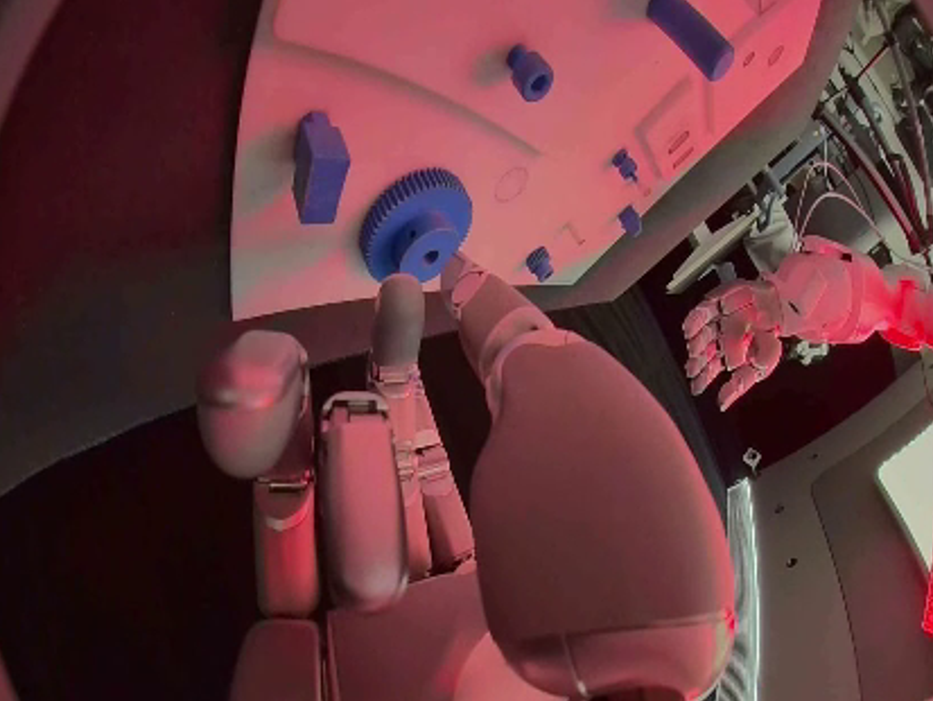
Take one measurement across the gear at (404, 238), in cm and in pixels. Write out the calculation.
Physical size ≈ 5.8 cm
Endpoints: (370, 273), (460, 183)
Size in the image = sqrt((460 - 370)^2 + (273 - 183)^2) = 127 px
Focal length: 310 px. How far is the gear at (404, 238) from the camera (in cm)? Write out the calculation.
Depth = focal length * physical size / size in the image = 310 * 5.8 / 127 = 14.2 cm
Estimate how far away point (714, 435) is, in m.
2.246
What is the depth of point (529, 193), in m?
0.190
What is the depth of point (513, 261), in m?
0.264
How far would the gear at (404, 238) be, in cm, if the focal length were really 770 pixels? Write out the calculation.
Depth = focal length * physical size / size in the image = 770 * 5.8 / 127 = 35.2 cm
